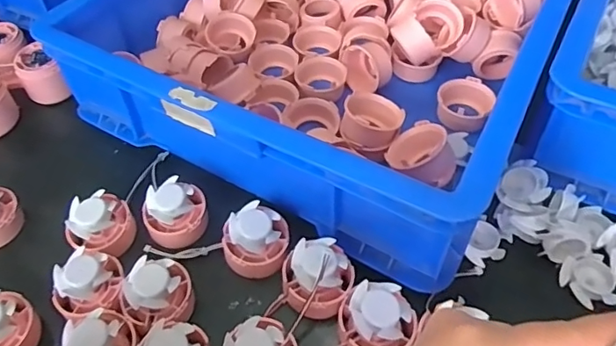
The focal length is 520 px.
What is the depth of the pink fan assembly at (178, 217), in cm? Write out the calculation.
Endpoints: (175, 175), (175, 250)
Physical size ~ 6.6 cm
Size in the image = 250 - 175 = 75 px
Depth = focal length * physical size / size in the image = 520 * 6.6 / 75 = 45.8 cm
